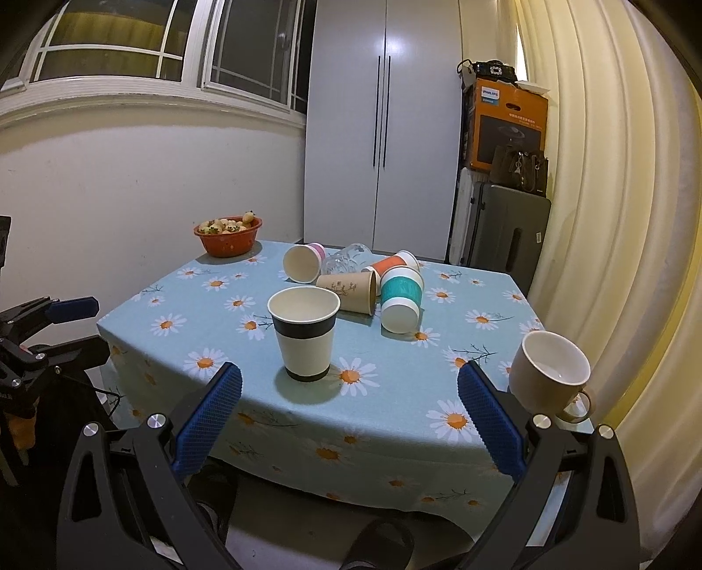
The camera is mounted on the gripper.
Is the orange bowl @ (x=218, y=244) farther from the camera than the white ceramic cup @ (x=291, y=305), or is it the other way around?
orange bowl

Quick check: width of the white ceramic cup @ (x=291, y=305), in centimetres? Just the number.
6.0

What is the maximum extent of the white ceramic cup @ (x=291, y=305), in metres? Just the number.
0.107

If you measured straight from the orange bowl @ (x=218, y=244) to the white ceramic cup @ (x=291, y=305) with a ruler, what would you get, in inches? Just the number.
15.9

